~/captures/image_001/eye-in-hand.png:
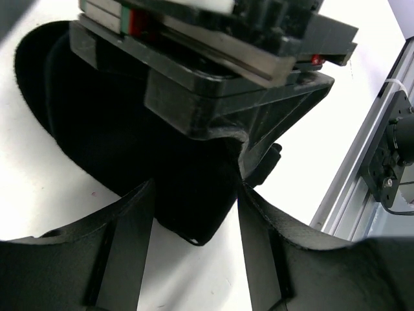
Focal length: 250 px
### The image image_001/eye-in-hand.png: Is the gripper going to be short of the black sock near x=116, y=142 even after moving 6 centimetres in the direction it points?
no

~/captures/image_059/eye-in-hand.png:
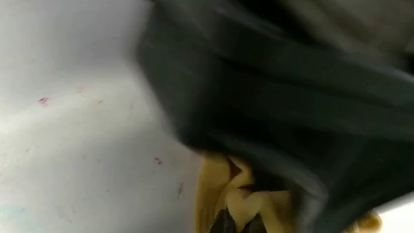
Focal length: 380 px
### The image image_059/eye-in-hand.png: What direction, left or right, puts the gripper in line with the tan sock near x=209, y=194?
left

